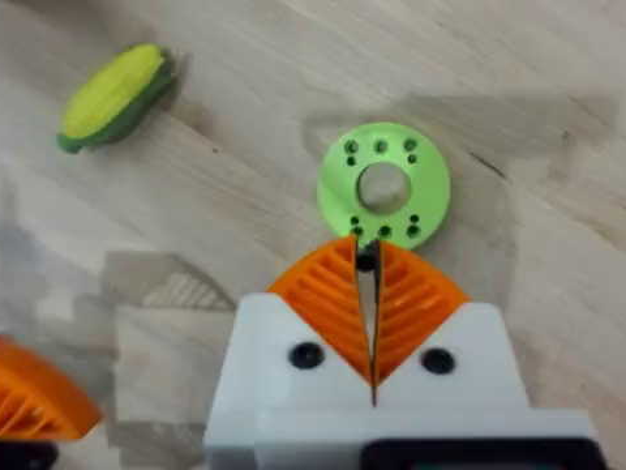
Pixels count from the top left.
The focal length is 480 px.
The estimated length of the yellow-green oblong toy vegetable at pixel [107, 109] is 9.4 centimetres.
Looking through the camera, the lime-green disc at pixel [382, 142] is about 31.8 centimetres away.
